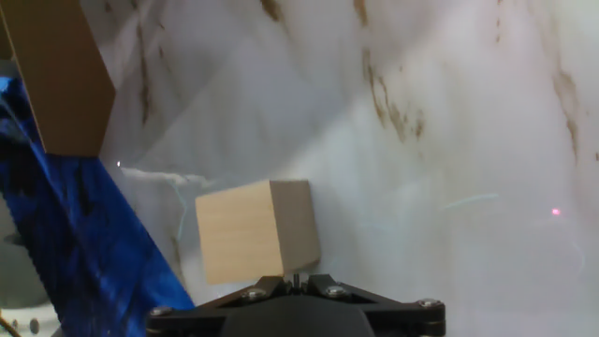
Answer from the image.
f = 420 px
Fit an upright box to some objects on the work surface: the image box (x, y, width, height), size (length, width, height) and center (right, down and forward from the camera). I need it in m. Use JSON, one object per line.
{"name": "wooden block", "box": [196, 181, 124, 103], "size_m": [0.061, 0.057, 0.060], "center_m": [-0.025, 0.043, 0.296]}

